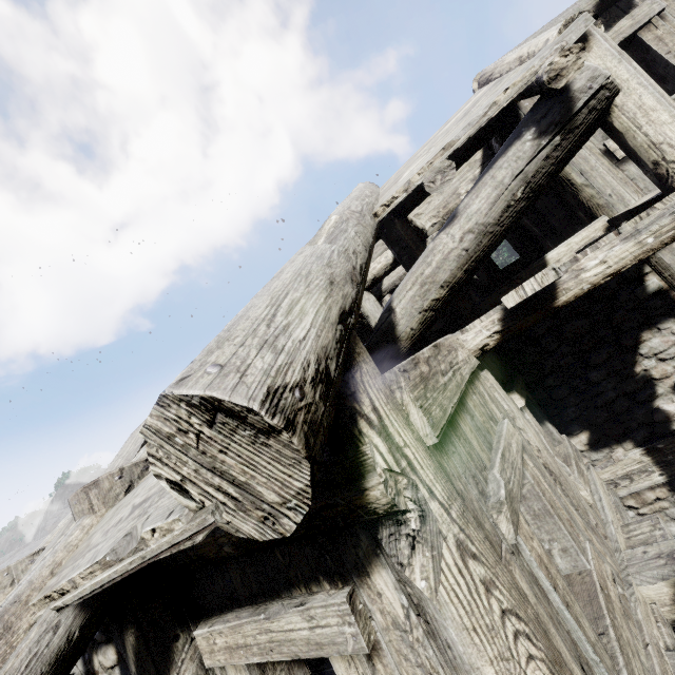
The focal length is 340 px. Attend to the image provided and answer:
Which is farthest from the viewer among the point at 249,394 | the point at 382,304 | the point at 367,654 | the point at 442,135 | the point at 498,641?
the point at 382,304

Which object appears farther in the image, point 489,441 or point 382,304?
point 382,304

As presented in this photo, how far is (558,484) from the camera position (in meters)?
3.30

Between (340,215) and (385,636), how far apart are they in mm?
2813

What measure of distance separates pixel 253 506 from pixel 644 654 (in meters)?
3.32

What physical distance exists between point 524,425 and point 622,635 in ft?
5.32

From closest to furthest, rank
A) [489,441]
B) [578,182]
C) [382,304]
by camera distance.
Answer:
[489,441], [578,182], [382,304]

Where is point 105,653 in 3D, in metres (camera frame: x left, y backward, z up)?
(1.88, -2.74, -2.56)

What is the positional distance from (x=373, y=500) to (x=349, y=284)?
105 cm

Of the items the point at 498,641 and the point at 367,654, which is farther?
the point at 367,654

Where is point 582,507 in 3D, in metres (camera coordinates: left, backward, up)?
(-2.44, -3.35, -1.69)

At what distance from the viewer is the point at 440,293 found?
3.57 meters

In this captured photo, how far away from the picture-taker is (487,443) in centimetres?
252

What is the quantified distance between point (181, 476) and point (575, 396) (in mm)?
5676

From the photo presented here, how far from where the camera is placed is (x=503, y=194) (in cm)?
316

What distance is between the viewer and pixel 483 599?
134cm

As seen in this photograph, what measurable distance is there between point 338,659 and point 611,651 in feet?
5.34

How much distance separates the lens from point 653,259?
4465 mm

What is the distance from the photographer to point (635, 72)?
9.10 feet

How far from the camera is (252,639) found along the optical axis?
1903mm

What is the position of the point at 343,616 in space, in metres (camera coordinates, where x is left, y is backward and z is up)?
(-0.03, -1.60, -1.32)

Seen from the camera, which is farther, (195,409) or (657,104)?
(657,104)

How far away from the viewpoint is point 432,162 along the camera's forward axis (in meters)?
3.23
